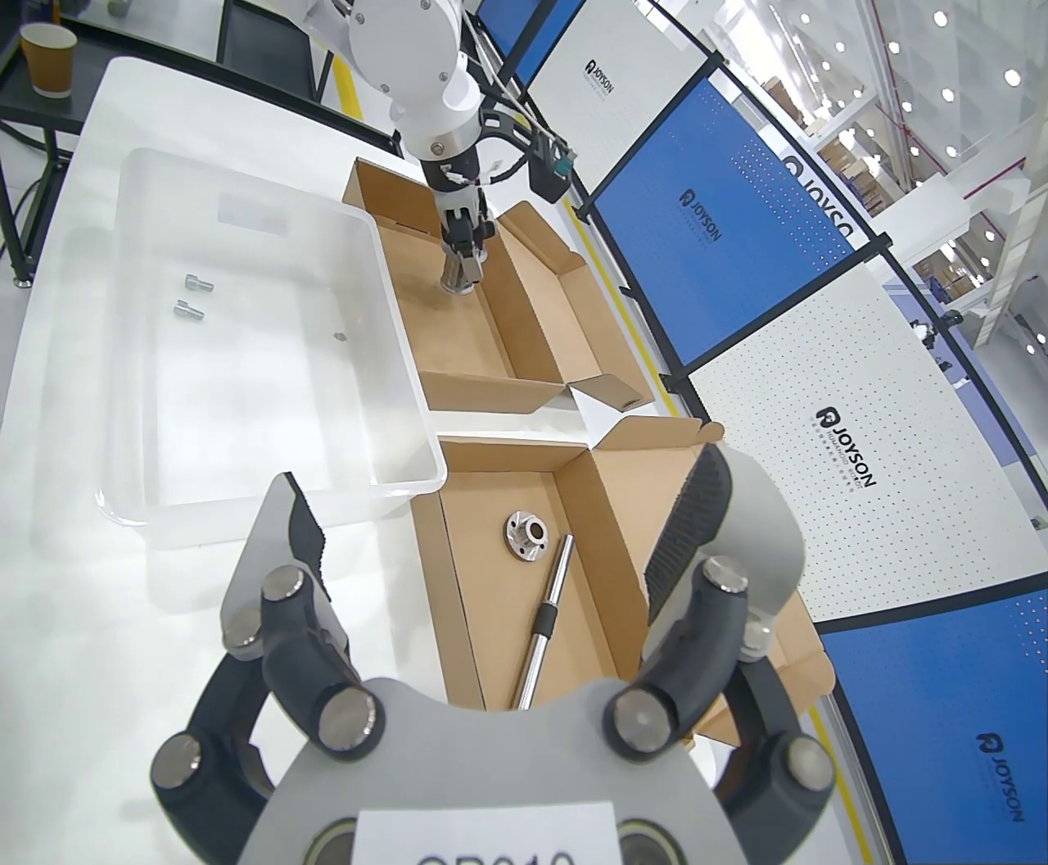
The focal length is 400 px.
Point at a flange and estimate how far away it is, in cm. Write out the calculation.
Location: (526, 536)
Opposite edges: (526, 512), (526, 561)
Apparent size = 561 - 512 = 49 px
Physical size ≈ 5.1 cm
Distance from the camera = focal length × physical size / apparent size = 400 × 5.1 / 49 = 41.6 cm
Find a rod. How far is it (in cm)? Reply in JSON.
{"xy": [548, 611], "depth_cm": 37.7}
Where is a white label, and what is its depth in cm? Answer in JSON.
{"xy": [493, 835], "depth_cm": 4.6}
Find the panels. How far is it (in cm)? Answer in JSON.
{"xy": [785, 394], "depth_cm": 188.6}
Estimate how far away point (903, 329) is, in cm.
155.5
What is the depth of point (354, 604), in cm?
30.1
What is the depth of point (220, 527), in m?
0.251
